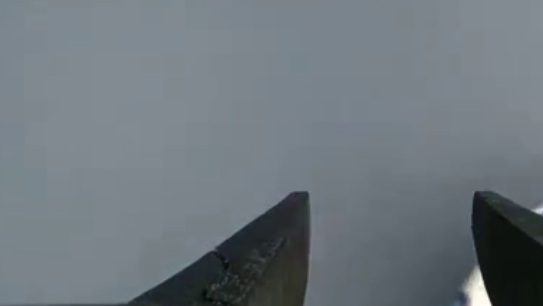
I want to know how far the spot at (151, 220) is from the camera. Answer in m. Leave out the unit.
0.215

Report the point-to-point distance between the spot at (26, 102) and the spot at (286, 108). Answer in m. Leave out the unit.
0.106

Find the distance between the spot at (48, 300) and the camera. Answer in m. Leave out the unit.
0.212

distance camera the spot at (440, 204)
Answer in m. Leave out the unit.
0.231

What is the depth value of the spot at (286, 108) in m? Leave out the unit.
0.219

please estimate depth for the spot at (365, 61)
Answer in m. Leave out the unit.
0.223

Now find how far the spot at (48, 300) is from the spot at (151, 220). Answer in m. Leave out the unit.
0.051

